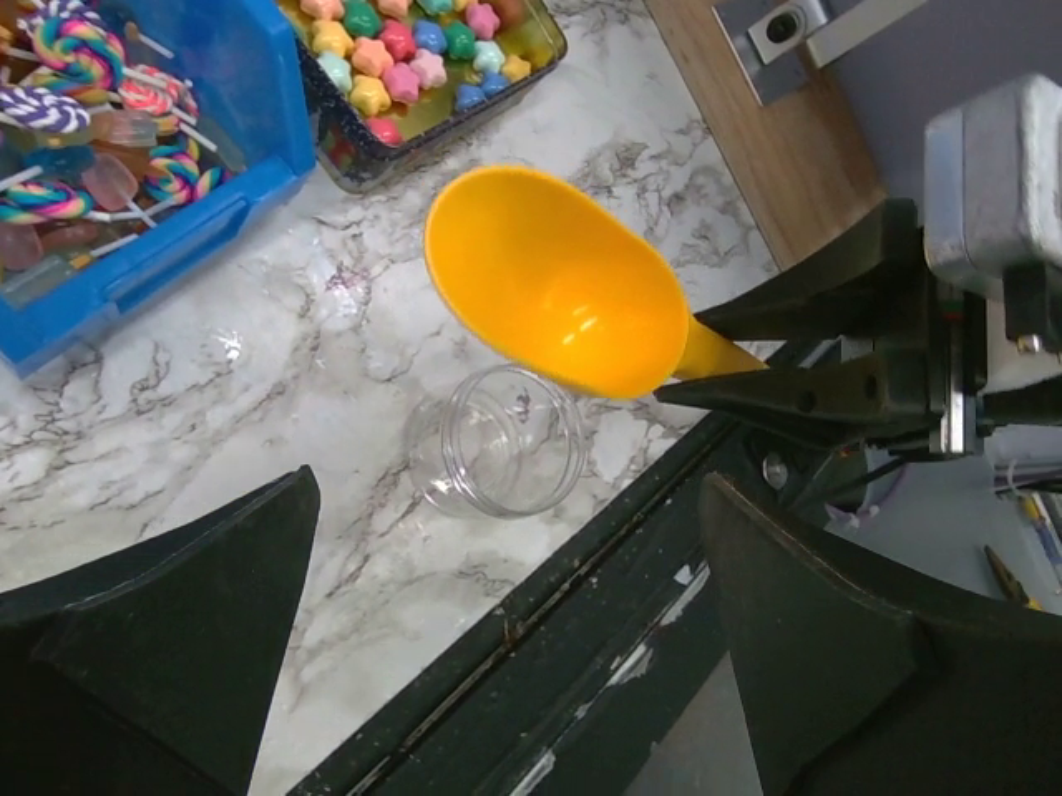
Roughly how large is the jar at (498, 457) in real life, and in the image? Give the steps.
Physical span: about 9.0 cm
Edge pixels: (477, 374), (513, 516)
Span in the image = sqrt((513 - 477)^2 + (516 - 374)^2) = 146 px
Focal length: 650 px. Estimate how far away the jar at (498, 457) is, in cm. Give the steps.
Depth = focal length * physical span / span in the image = 650 * 9.0 / 146 = 40.1 cm
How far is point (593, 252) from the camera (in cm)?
22.4
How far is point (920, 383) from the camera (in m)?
0.191
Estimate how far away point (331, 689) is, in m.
0.330
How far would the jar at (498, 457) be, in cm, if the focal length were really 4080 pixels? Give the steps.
Depth = focal length * physical span / span in the image = 4080 * 9.0 / 146 = 251.5 cm
